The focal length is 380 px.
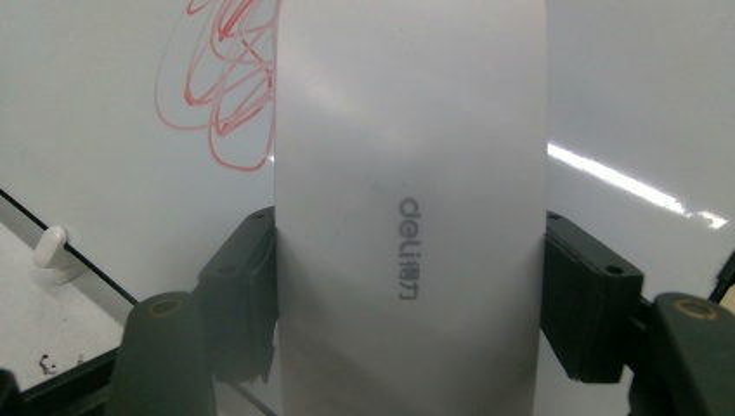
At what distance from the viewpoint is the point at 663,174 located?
12.6 cm

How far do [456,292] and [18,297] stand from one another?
0.775 feet

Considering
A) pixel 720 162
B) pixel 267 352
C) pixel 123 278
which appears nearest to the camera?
pixel 267 352

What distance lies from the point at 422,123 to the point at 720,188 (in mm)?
112

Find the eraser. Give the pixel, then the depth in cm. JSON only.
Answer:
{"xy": [413, 226], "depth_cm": 8.1}

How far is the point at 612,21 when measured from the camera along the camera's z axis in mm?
134

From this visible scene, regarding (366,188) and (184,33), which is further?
(184,33)

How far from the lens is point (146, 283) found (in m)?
0.179

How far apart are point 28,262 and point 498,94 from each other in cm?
26.2

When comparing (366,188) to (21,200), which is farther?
(21,200)

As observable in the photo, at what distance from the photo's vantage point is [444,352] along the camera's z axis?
83 mm

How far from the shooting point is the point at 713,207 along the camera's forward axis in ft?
0.398

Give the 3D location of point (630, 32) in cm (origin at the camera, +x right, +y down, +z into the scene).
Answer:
(9.3, -6.3, 13.2)

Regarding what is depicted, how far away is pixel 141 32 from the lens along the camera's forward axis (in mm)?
191

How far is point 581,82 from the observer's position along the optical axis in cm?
13.5

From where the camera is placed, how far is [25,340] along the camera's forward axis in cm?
18.4

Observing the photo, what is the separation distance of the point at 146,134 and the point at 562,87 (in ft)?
0.612

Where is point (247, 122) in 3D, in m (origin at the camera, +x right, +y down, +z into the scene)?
(-0.054, -0.039, 0.170)
